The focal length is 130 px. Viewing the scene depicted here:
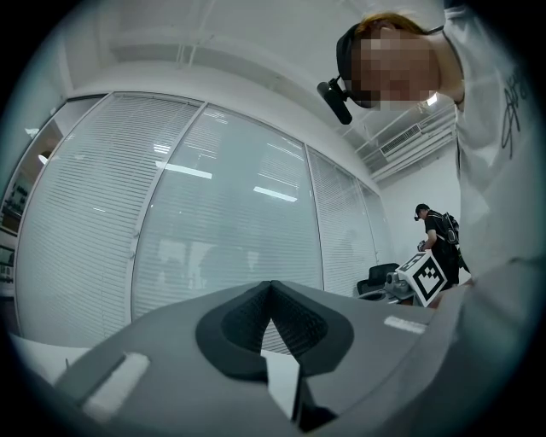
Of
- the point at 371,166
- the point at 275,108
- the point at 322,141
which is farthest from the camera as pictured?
the point at 371,166

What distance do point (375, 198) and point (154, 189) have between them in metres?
3.021

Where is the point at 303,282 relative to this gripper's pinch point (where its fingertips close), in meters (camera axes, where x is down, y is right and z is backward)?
(0.360, 0.180, -0.636)

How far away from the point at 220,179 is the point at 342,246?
1.098m

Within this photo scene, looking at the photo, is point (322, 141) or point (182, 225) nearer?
point (182, 225)

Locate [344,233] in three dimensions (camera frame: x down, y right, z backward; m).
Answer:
(0.153, 0.670, -1.124)

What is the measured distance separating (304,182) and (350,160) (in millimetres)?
1538

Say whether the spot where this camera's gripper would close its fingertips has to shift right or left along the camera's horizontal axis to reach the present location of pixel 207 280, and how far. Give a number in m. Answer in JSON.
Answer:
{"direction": "left", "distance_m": 0.312}

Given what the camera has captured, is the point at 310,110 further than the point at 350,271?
Yes

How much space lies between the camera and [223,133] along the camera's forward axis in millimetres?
832

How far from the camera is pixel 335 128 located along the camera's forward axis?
209.7 cm

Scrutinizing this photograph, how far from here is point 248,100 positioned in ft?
3.693

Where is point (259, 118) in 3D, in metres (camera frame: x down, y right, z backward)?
(-0.950, -0.131, -1.050)

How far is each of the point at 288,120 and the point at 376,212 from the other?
6.482ft

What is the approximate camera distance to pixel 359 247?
1.200 meters

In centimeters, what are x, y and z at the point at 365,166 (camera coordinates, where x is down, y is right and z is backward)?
(-114.9, 205.9, -240.6)

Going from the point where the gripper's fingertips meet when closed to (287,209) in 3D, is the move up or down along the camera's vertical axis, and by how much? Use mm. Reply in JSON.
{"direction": "up", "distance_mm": 107}

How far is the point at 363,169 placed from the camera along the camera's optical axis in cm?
222.2

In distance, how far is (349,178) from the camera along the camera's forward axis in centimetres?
163.1

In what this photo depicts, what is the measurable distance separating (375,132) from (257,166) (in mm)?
2781

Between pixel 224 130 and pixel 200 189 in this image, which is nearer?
pixel 200 189

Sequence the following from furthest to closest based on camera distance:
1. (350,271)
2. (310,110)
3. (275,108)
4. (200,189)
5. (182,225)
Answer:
(310,110) → (275,108) → (350,271) → (200,189) → (182,225)

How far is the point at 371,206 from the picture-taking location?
1.784m

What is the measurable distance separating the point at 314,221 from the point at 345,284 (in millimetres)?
602

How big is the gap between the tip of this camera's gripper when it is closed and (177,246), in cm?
60.3

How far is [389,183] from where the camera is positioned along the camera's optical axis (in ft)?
7.406

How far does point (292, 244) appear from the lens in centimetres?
80.4
